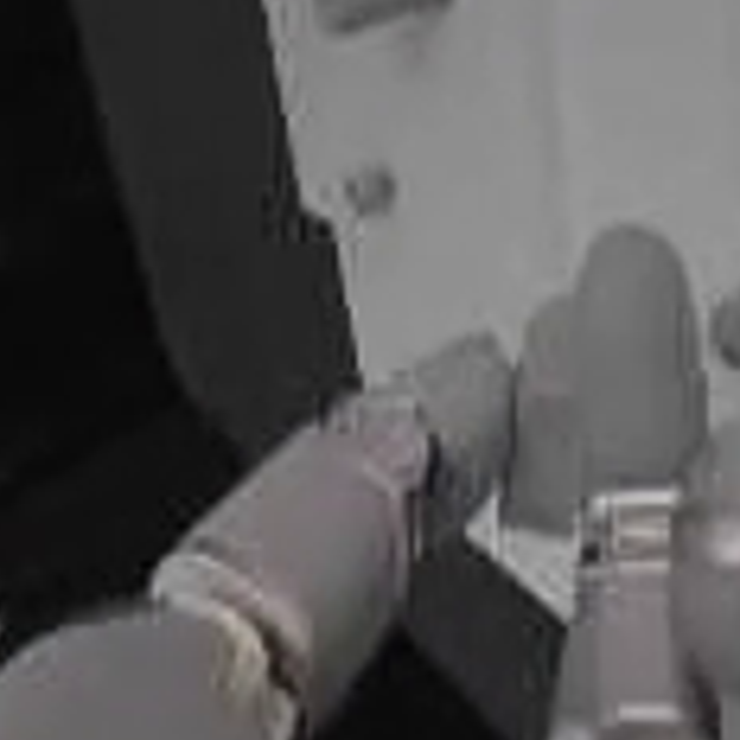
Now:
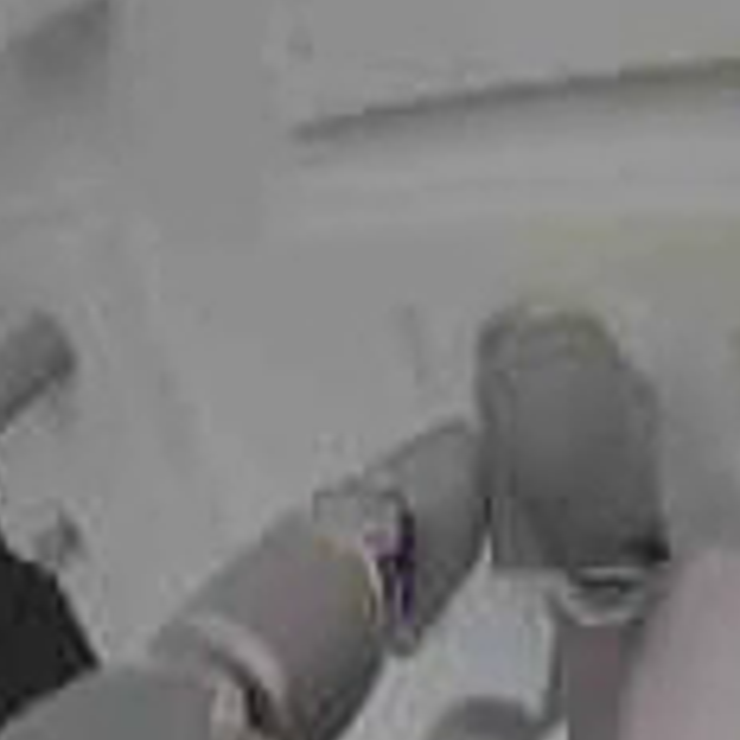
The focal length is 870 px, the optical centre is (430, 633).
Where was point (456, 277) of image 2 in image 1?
out of view
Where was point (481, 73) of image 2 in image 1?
out of view
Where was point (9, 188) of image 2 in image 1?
out of view
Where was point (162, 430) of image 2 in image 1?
[536, 77]
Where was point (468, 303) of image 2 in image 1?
out of view
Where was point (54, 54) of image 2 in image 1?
out of view
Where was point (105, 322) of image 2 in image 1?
out of view
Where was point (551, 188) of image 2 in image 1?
out of view
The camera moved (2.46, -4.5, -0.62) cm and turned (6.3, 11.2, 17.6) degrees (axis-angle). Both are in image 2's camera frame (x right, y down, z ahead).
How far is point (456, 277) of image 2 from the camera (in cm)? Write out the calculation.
In image 1: out of view, so can't triangulate
Estimated depth ~ 14.3 cm
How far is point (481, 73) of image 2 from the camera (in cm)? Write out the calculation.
In image 1: out of view, so can't triangulate
Estimated depth ~ 11.8 cm
